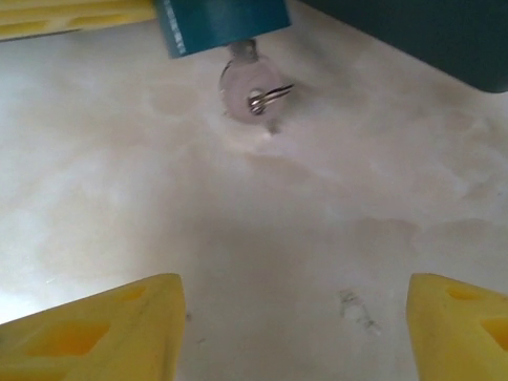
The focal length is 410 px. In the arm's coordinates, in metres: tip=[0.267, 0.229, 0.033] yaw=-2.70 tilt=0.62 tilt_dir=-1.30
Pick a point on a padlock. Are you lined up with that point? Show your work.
Padlock: pixel (220, 24)
Going straight down, the gripper lands at: (284, 275)
Gap right in the image ~ -0.016 m
Gap up in the image ~ 0.051 m
Image right, in the arm's axes = (cos(yaw), sin(yaw)) = (cos(-2.70), sin(-2.70)) = (-0.904, -0.427)
Image up, in the arm's axes = (-sin(yaw), cos(yaw)) = (0.427, -0.904)
Move = gap right * image right + gap up * image up = -0.016 * (-0.904, -0.427) + 0.051 * (0.427, -0.904) = (0.036, -0.039) m
New position = tip + move = (0.267, 0.229) + (0.036, -0.039) = (0.303, 0.190) m
Length of the move = sqrt(0.036**2 + (-0.039)**2) = 0.053 m
Lined up (within 0.02 m)? 0.053 >= 0.02, so no
